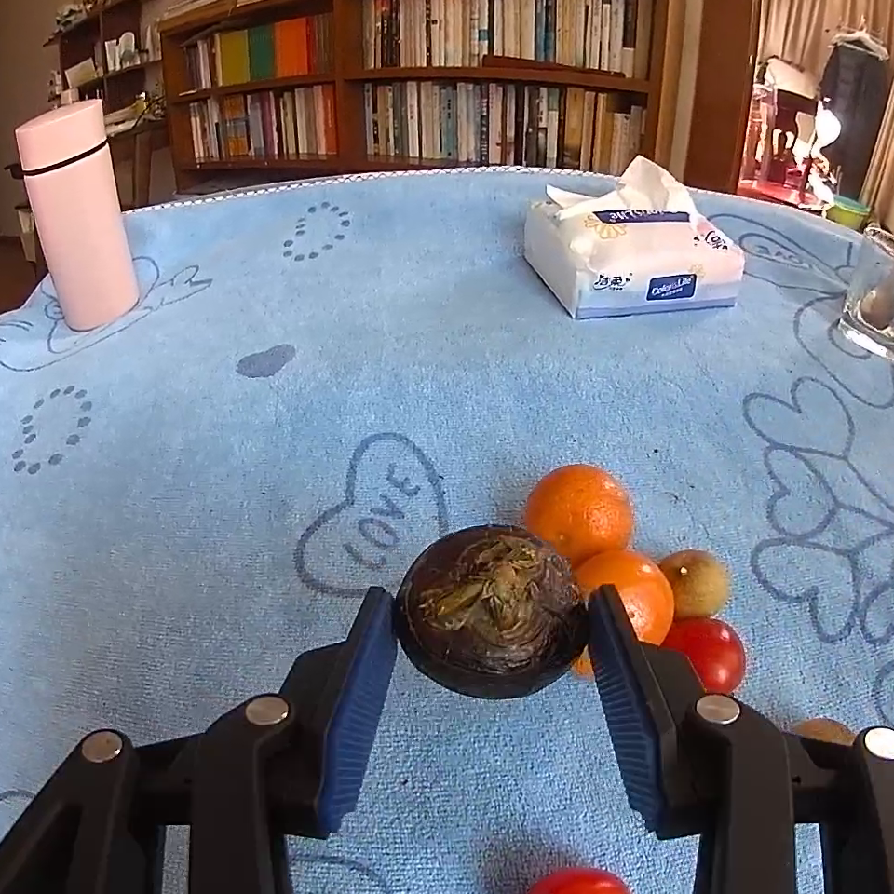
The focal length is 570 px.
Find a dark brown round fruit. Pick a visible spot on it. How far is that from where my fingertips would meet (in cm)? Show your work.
Where the fingertips would meet: pixel (490, 603), depth: about 13.1 cm
Dark brown round fruit: pixel (489, 602), depth: about 10.8 cm
Forward = object depth - fingertip depth = 10.8 - 13.1 = -2.3 cm
Right of the fingertips: about 0.0 cm
Down from the fingertips: about -0.6 cm
Straight-line distance = sqrt(forward^2 + right^2 + down^2) = sqrt((-2.3)^2 + 0.0^2 + (-0.6)^2) = 2.4 cm
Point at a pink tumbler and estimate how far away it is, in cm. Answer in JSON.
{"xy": [65, 148], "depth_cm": 24.0}
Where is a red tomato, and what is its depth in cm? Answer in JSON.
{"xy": [717, 653], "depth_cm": 15.5}
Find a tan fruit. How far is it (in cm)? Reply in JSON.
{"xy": [696, 577], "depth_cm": 17.5}
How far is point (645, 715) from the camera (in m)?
0.075
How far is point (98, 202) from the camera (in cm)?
28.4
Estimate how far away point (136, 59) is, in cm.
152.6
